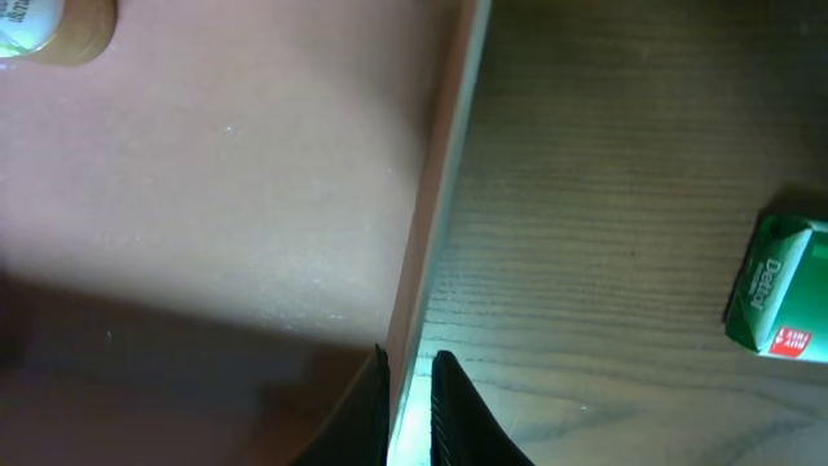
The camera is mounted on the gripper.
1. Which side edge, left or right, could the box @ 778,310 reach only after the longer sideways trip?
Left
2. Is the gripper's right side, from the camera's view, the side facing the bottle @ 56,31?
No
